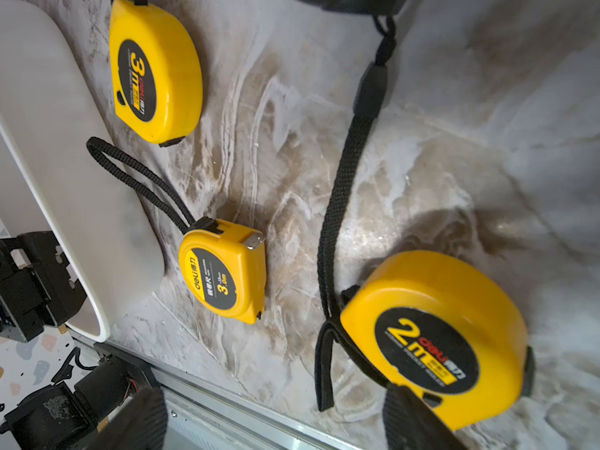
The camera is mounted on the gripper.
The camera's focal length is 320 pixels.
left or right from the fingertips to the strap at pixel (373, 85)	right
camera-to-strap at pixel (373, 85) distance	0.110 meters
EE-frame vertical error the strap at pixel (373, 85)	0.077 meters up
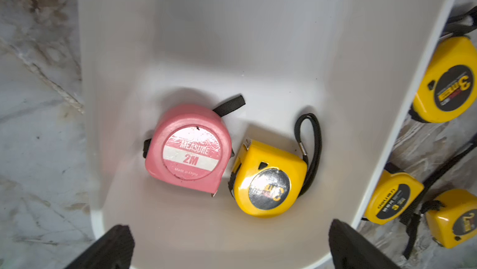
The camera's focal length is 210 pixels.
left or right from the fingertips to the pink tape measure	left
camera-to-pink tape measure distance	0.148 meters
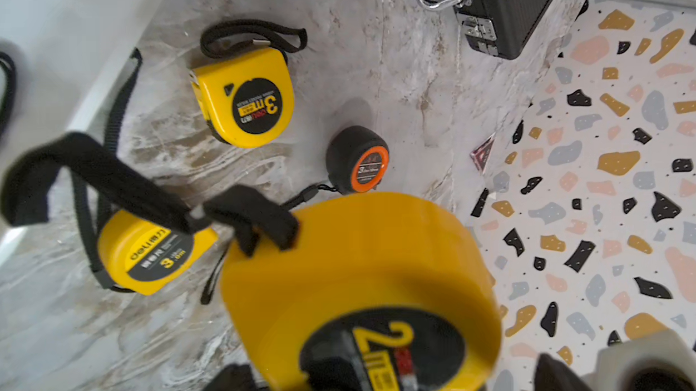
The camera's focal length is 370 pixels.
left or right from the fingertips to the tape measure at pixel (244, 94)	left
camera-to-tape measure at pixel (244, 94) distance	0.234 meters
